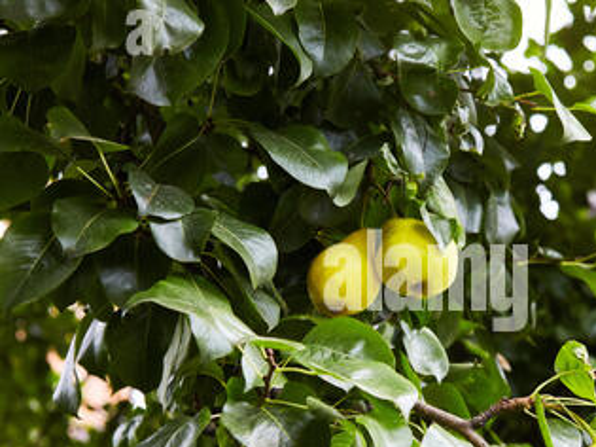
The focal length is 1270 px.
**Question:** Give me a length estimate for the green leaf at (352,372). (in m) Format: JSON
**Answer:** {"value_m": 0.107}

**Question:** Which of the glossy green leaf at (199,313) or the fruit on branch at (345,275) is the shorter distance from the camera? Format: JSON
**Answer:** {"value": "glossy green leaf"}

**Question:** What's the camera depth reading for the green leaf at (352,372)? (in m) Format: JSON
**Answer:** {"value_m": 0.815}

